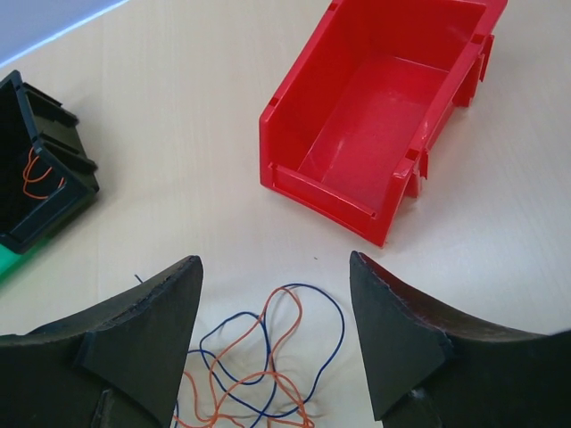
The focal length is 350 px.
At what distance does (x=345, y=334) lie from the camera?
28.1 centimetres

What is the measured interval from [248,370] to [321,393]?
0.216 feet

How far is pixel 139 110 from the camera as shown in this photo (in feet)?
1.420

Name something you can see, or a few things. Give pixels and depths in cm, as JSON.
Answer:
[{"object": "empty red bin", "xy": [375, 134], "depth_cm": 31.7}, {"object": "black bin", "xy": [36, 178], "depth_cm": 46.3}]

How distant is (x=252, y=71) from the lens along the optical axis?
0.387 m

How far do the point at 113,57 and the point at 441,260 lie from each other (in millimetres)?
485

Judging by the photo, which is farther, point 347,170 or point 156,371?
point 347,170

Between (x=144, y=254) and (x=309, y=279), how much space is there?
0.184m

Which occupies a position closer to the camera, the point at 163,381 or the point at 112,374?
the point at 112,374

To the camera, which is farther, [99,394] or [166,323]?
[166,323]

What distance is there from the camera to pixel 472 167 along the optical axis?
0.282 meters

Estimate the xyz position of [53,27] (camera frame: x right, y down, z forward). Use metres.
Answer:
(-0.358, -0.289, 0.532)

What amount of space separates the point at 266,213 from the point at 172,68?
239 millimetres

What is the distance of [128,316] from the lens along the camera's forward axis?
3.26 inches

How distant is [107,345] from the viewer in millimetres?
71

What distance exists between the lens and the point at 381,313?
10.0cm

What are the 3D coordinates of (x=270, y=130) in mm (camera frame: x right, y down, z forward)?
(-13, -67, 275)

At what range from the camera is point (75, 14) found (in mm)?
518
